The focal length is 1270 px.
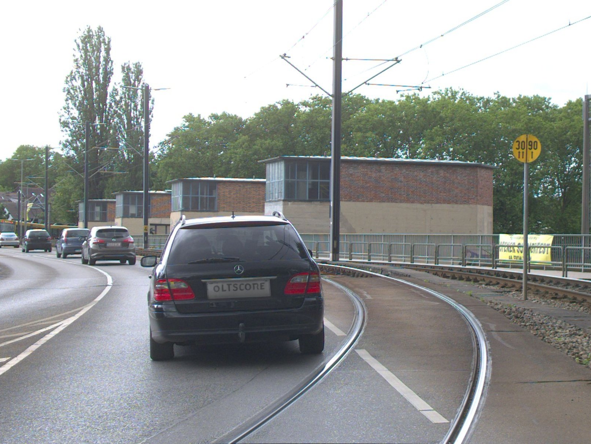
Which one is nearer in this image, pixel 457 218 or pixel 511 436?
pixel 511 436

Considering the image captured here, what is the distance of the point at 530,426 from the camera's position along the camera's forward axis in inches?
352

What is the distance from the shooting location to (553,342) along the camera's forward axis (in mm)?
15602

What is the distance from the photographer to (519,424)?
8.98 m

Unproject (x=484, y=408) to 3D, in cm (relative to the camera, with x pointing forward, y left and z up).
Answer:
(991, -148, -145)

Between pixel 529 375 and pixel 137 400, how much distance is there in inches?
144

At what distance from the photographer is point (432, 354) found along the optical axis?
546 inches

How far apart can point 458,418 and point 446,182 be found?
6476 cm

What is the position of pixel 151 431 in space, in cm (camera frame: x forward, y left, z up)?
(915, 104, -150)

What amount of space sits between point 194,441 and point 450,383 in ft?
10.8

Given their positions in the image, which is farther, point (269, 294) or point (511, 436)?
point (269, 294)

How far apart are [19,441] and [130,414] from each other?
1.30m

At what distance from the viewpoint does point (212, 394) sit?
1111 centimetres

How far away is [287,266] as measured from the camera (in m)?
11.3

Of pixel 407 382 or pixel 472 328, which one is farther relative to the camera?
pixel 472 328

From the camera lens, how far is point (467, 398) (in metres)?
10.4

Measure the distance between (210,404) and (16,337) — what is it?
906cm

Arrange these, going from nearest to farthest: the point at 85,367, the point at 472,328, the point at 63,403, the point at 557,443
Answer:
the point at 557,443 < the point at 63,403 < the point at 85,367 < the point at 472,328

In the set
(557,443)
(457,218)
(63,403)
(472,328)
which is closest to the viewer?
(557,443)

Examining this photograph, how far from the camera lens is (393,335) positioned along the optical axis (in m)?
16.0

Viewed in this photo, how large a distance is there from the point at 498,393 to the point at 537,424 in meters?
1.74

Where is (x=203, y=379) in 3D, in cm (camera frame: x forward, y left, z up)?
(1206, 87, -149)

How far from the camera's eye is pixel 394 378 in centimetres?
1186
